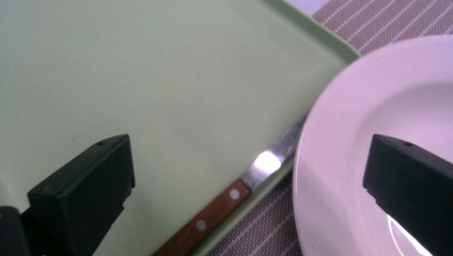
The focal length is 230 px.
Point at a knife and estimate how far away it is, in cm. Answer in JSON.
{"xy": [187, 238], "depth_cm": 13.9}
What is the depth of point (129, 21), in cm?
21.3
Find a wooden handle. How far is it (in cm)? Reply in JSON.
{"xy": [205, 222], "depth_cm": 14.1}
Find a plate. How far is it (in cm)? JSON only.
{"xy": [387, 97], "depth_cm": 14.6}
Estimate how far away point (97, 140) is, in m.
0.174
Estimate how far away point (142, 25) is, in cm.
21.1
